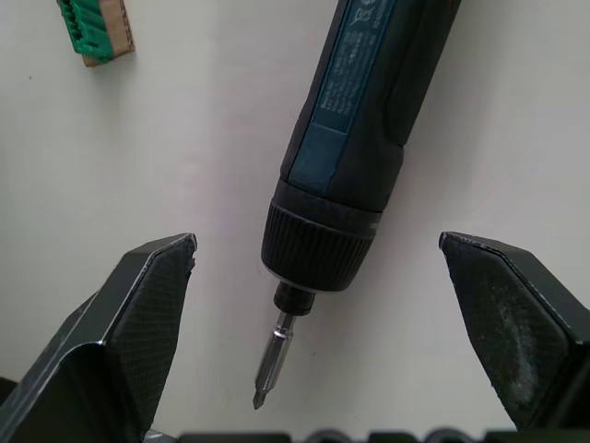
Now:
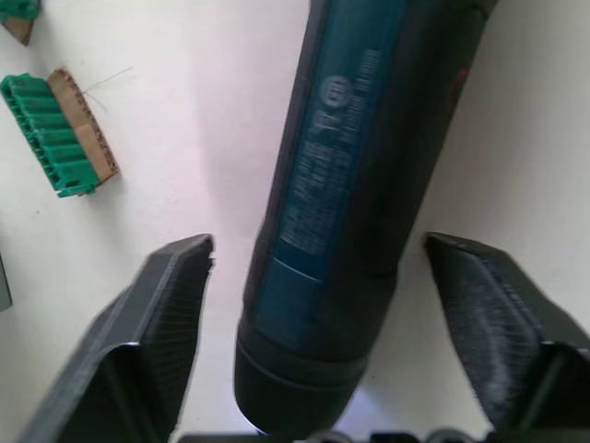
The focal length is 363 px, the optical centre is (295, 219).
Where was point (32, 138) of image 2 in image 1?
[71, 11]
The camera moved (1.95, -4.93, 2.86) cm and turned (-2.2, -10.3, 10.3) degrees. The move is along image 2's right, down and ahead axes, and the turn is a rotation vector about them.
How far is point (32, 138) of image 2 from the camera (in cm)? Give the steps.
Same point in image 1: (71, 11)
Lens distortion: small
Without the rotation = (71, 11) rotated by (2.2, 10.3, -10.3) degrees = (118, 48)
Disparity in y = 48 - 138 = -90 px
Pixels from centre = 48 - 219 = -171 px
Depth = (focal length * move down - pixels from centre * move ahead) / disparity = (363 * (-4.93) - (-171) * 2.86) / (-90) = (-1789.59 - (-489.06)) / (-90) = -1300.53 / (-90) = 14.5 cm
